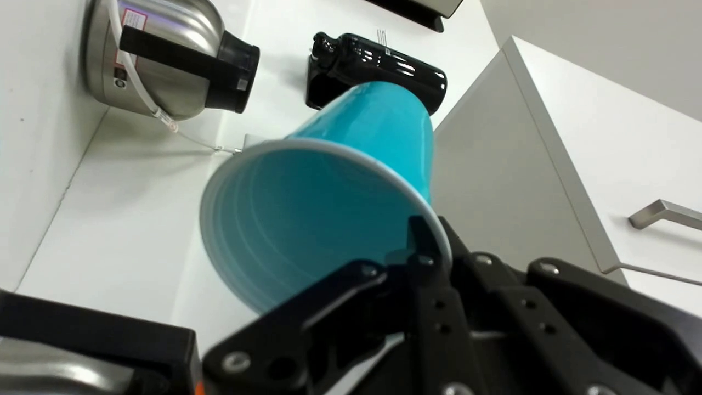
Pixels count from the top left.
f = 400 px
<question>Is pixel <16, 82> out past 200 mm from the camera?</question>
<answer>Yes</answer>
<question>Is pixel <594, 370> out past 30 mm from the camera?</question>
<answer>Yes</answer>
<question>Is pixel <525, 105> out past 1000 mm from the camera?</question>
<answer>No</answer>
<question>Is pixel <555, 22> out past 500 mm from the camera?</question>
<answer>Yes</answer>
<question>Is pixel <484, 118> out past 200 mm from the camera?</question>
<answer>Yes</answer>
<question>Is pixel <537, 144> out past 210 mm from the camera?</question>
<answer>Yes</answer>
